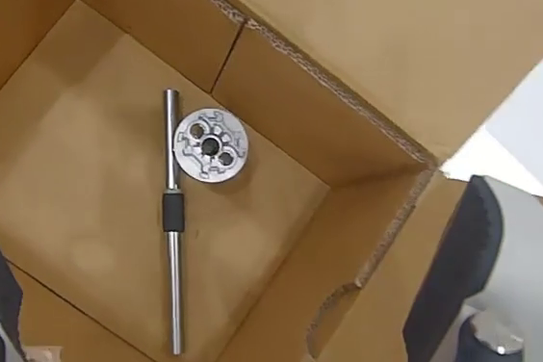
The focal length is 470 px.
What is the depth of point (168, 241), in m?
0.398
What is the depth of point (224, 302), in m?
0.415
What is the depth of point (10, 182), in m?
0.395
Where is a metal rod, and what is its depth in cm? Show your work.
Position in the image: (174, 207)
Endpoints: (168, 89), (178, 354)
Apparent size = √((178 - 168)² + (354 - 89)²) = 265 px
Actual size ≈ 22.4 cm
Depth = focal length × actual size / apparent size = 470 × 22.4 / 265 = 39.7 cm
